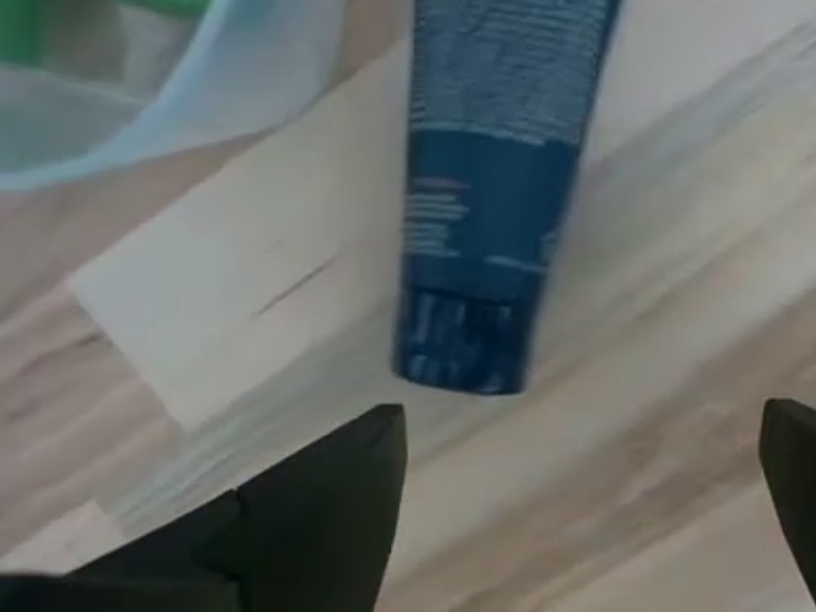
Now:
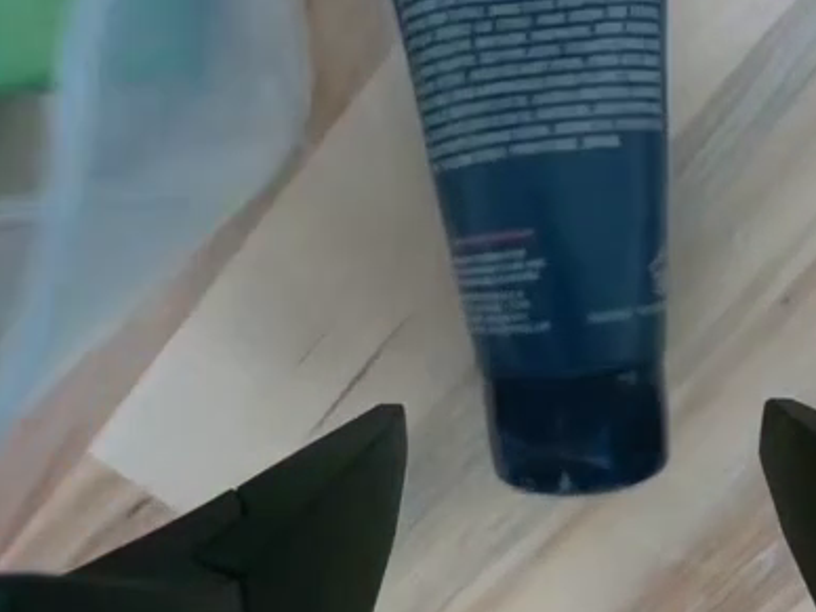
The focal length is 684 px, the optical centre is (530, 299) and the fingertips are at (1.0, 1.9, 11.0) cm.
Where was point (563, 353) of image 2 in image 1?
[462, 280]
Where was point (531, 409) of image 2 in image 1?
[430, 314]
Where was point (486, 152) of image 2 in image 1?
[450, 124]
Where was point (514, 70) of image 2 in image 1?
[483, 75]
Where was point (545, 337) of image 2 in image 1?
[453, 264]
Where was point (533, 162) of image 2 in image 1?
[480, 140]
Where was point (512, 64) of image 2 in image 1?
[483, 71]
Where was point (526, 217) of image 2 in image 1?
[466, 175]
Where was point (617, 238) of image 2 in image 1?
[525, 210]
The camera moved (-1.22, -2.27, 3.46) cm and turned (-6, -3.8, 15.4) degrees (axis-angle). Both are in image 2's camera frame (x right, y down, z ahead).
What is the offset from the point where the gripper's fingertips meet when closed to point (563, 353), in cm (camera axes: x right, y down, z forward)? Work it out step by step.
In image 1: (462, 280)
Lens distortion: small
Without the rotation = (462, 280) rotated by (6, 3.8, -15.4) degrees = (495, 222)
Disparity in y = 222 − 353 = -131 px
Pixels from centre = 222 − 299 = -77 px
Depth = (focal length × move down − pixels from centre × move ahead) / disparity = (684 × (-2.27) − (-77) × 3.46) / (-131) = (-1552.68 − (-266.42)) / (-131) = -1286.26 / (-131) = 9.8 cm
Right of the camera = (x − centre x) × depth / focal length = (563 − 530) × 9.8 / 684 = 0.5 cm
Down from the camera = (y − centre y) × depth / focal length = (353 − 299) × 9.8 / 684 = 0.8 cm
Offset = (right, down, depth) − fingertips = (0.5, 0.8, 9.8) − (1.0, 1.9, 11.0) = (-0.5, -1.1, -1.2) cm
Between the fingers? maybe
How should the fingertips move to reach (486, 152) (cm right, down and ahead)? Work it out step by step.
In image 1: (450, 124)
Lens distortion: small
Without the rotation = (450, 124) rotated by (6, 3.8, -15.4) degrees = (439, 70)
Disparity in y = 70 − 152 = -82 px
Pixels from centre = 70 − 299 = -229 px
Depth = (focal length × move down − pixels from centre × move ahead) / disparity = (684 × (-2.27) − (-229) × 3.46) / (-82) = (-1552.68 − (-792.34)) / (-82) = -760.34 / (-82) = 9.3 cm
Right of the camera = (x − centre x) × depth / focal length = (486 − 530) × 9.3 / 684 = -0.6 cm
Down from the camera = (y − centre y) × depth / focal length = (152 − 299) × 9.3 / 684 = -2.0 cm
Offset = (right, down, depth) − fingertips = (-0.6, -2.0, 9.3) − (1.0, 1.9, 11.0) = (-1.6, -3.9, -1.7) cm
Between the fingers? no
